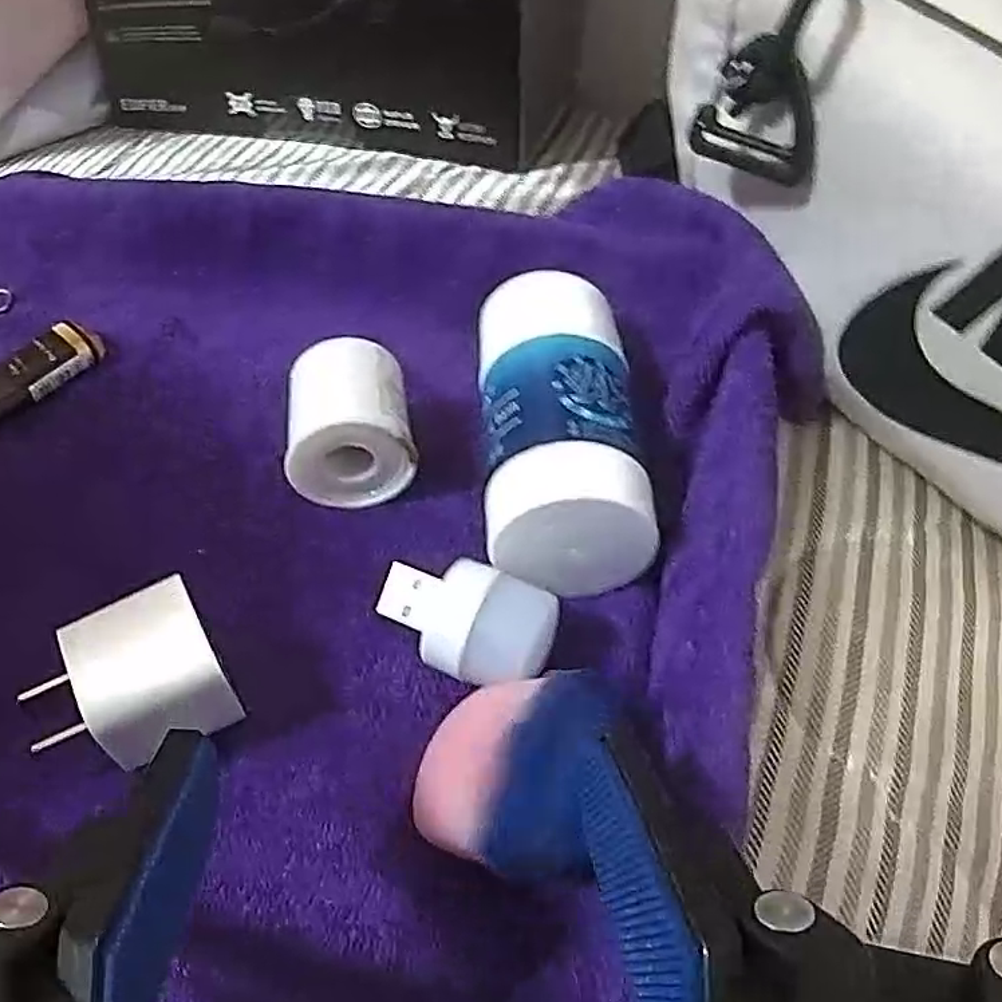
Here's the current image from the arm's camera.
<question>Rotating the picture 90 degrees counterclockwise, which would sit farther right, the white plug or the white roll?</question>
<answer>the white plug</answer>
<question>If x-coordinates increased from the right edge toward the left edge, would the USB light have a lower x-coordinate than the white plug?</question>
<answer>yes</answer>
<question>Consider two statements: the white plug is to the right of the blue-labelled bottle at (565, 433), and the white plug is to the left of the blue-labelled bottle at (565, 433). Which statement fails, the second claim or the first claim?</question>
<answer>the first claim</answer>
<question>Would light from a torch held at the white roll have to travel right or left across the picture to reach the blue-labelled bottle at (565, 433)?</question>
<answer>right</answer>
